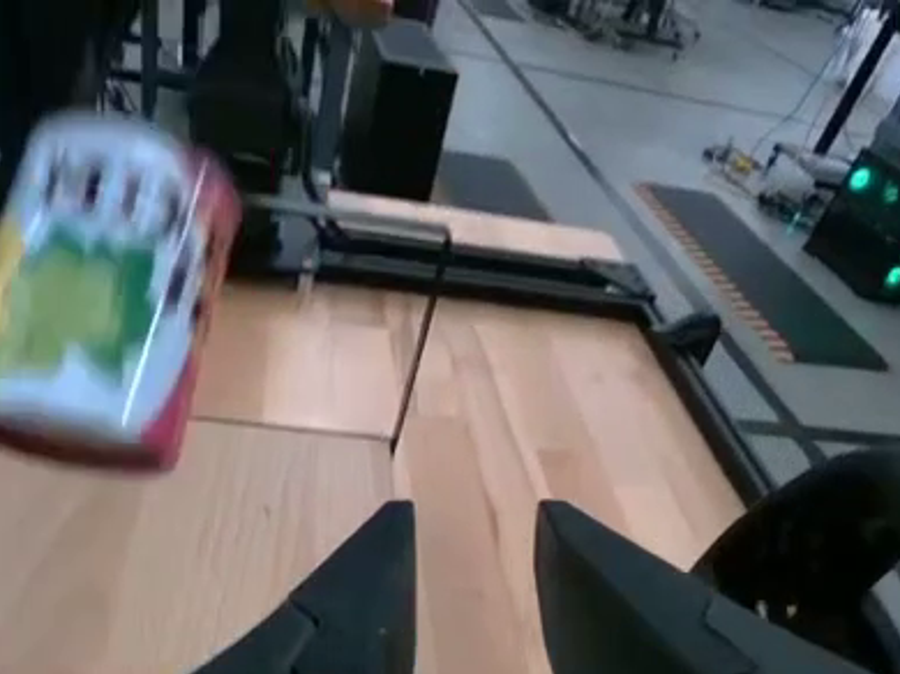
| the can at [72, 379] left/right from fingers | left 94 millimetres |
